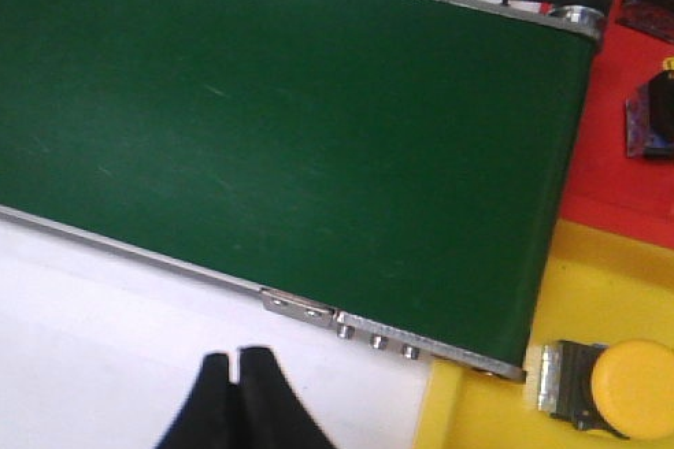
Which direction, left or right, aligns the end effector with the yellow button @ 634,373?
right
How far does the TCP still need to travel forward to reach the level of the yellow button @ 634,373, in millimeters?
118 mm
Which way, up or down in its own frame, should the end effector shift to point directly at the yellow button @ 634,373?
down
